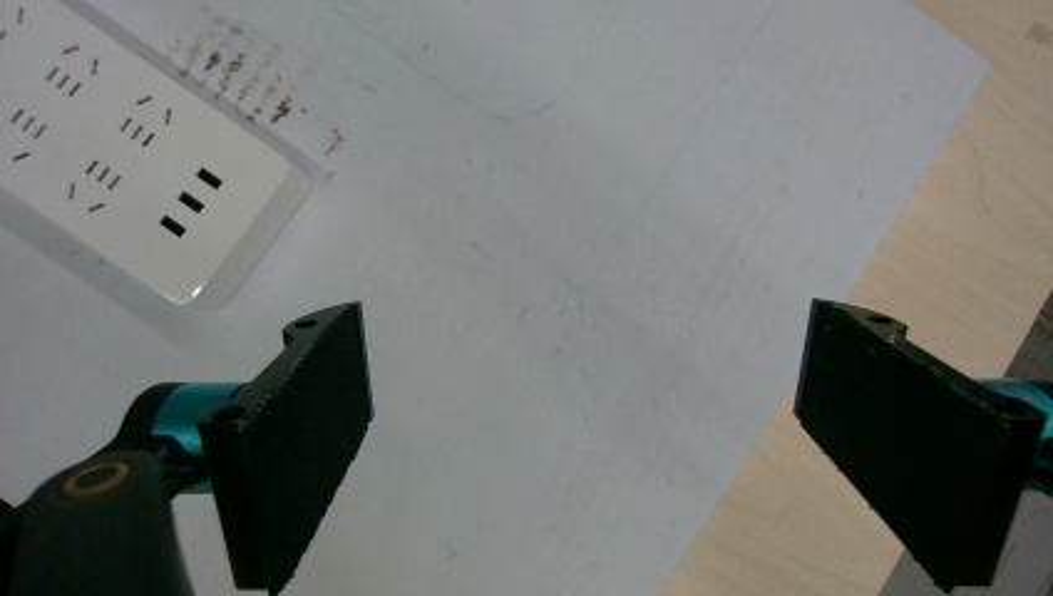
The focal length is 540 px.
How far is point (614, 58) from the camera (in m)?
0.299
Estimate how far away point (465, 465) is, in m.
0.278
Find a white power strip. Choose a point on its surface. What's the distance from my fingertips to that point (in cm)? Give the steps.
Where the fingertips would meet: at (568, 328), depth ≈ 11.2 cm
White power strip: at (130, 162), depth ≈ 25.2 cm
Ahead = object depth - fingertip depth = 25.2 - 11.2 = 14.0 cm
Right of the fingertips ≈ -19.5 cm
Down from the fingertips ≈ -7.0 cm
Total distance = sqrt(ahead^2 + right^2 + down^2) = sqrt(14.0^2 + (-19.5)^2 + (-7.0)^2) = 25.0 cm
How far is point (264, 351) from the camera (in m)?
0.277
